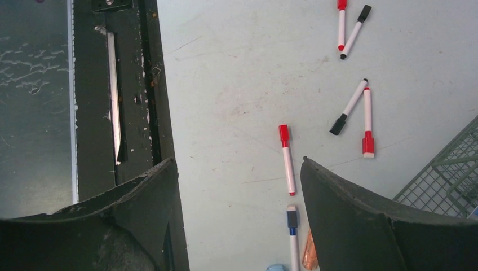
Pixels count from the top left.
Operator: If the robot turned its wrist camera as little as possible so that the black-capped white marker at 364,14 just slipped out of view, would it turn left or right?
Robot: Left
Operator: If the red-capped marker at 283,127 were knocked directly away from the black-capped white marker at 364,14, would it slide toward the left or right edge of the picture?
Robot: Left
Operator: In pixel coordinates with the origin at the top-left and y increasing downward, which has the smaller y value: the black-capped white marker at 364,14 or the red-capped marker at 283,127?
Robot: The black-capped white marker
